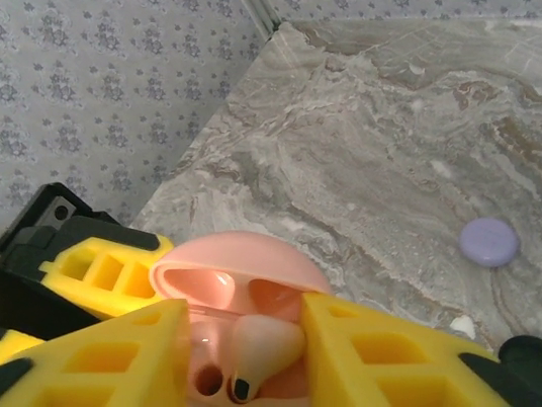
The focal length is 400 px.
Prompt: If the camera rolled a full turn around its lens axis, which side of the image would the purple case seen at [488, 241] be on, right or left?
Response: right

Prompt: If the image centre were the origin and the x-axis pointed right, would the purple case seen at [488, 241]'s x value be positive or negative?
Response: positive

